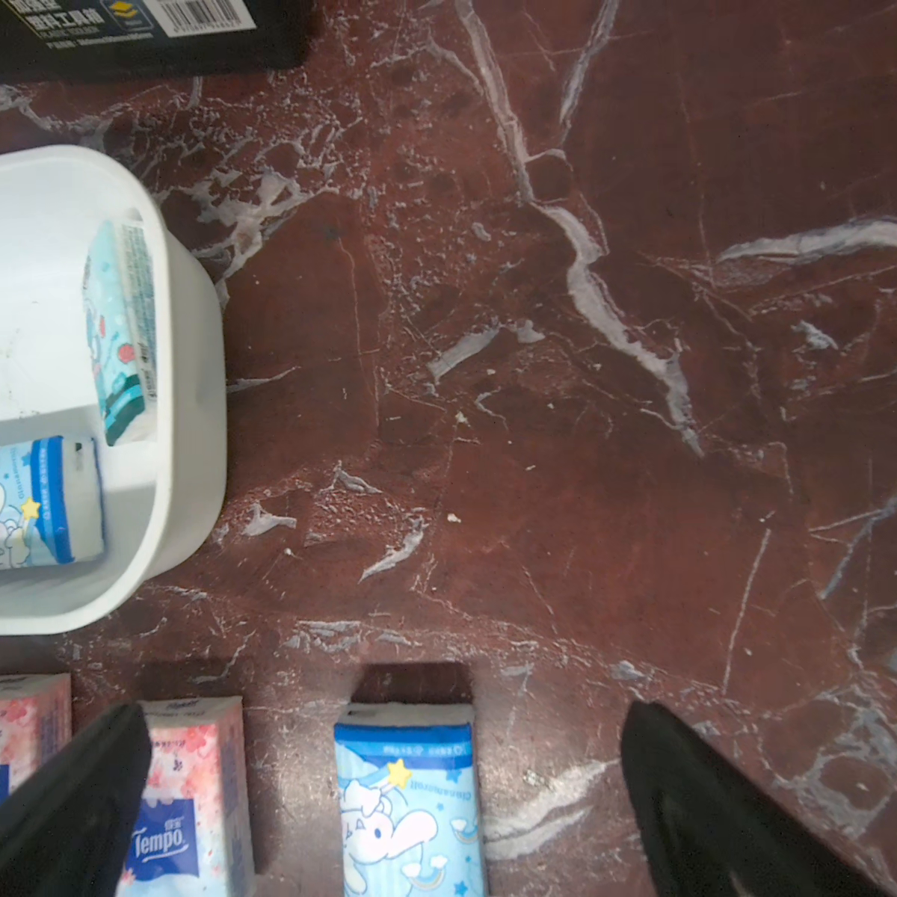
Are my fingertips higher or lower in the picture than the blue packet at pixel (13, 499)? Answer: lower
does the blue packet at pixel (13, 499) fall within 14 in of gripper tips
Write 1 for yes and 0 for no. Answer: 1
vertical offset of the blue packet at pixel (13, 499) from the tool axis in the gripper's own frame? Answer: down 1.2 in
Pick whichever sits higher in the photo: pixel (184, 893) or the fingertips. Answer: the fingertips
